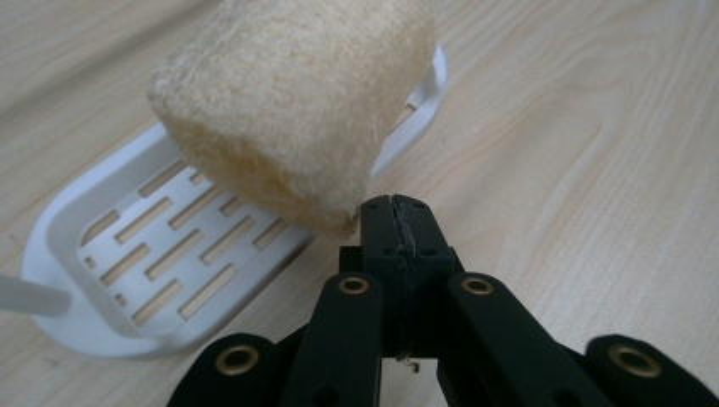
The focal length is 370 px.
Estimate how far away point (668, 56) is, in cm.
17.6
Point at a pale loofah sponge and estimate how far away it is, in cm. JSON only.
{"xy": [339, 68], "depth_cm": 9.4}
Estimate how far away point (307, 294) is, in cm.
12.4
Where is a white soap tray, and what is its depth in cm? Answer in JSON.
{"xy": [153, 255], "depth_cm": 12.5}
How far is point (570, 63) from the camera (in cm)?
17.1
